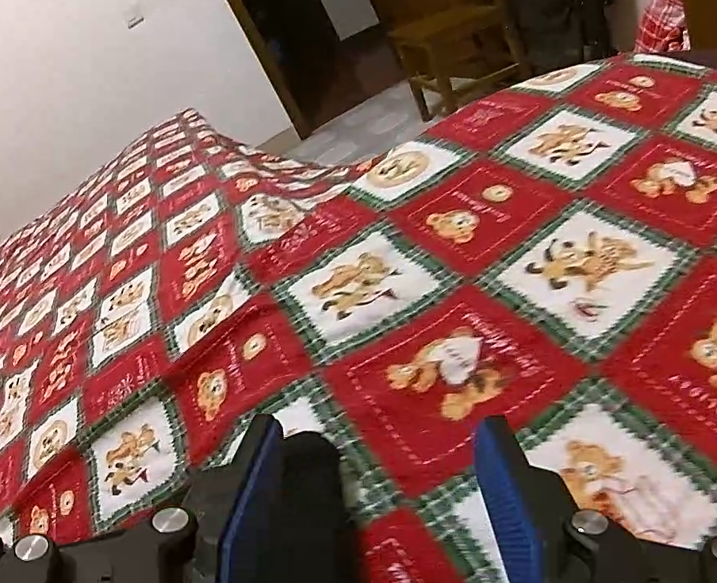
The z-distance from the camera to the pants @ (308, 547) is 0.164 metres.
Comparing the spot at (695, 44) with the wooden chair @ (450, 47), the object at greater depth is the wooden chair @ (450, 47).
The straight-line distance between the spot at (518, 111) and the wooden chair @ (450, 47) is 1.481 metres.
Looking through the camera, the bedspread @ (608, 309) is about 0.214 metres away.
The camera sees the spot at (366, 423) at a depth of 0.218 metres.
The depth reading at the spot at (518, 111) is 0.389 metres.
